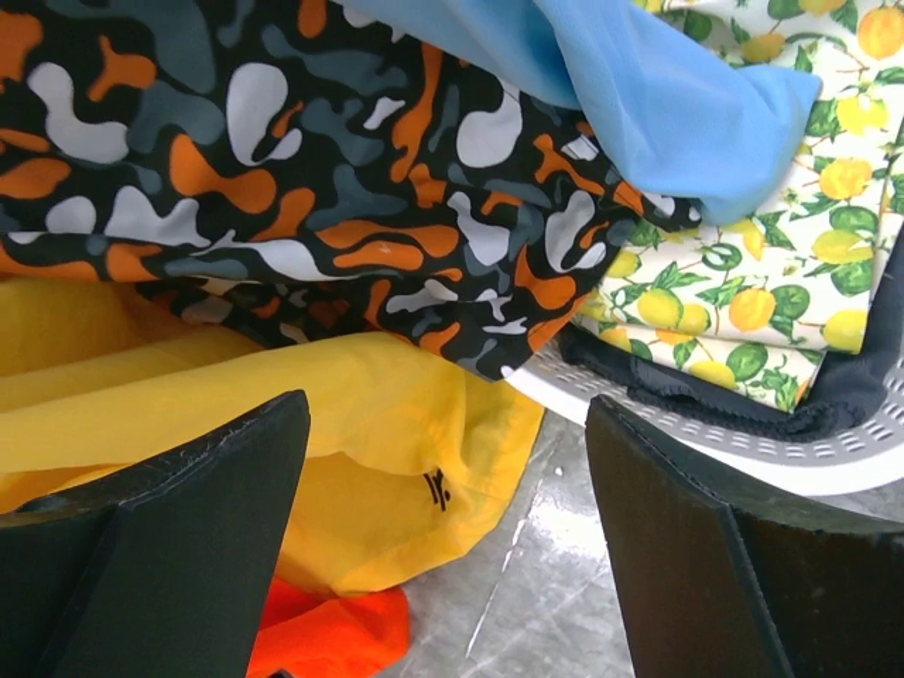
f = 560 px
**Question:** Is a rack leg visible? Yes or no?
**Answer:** no

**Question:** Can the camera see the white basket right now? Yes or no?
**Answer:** yes

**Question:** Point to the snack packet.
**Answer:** no snack packet in this image

